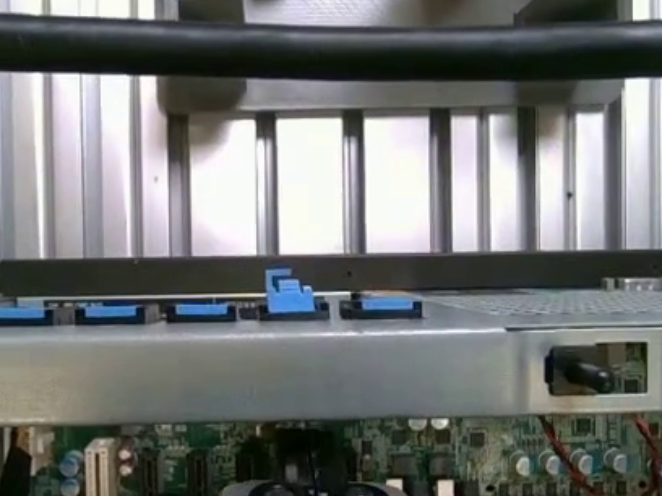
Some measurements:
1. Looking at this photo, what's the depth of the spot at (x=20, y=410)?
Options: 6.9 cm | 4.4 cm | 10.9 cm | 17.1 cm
10.9 cm
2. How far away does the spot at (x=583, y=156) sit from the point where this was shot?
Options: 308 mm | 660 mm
308 mm
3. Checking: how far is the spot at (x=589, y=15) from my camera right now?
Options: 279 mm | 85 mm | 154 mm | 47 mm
279 mm
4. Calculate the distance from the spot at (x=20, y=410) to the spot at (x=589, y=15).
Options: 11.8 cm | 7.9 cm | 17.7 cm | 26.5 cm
26.5 cm
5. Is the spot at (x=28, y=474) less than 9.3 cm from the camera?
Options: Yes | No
No
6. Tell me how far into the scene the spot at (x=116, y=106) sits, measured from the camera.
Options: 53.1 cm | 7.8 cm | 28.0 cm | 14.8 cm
28.0 cm
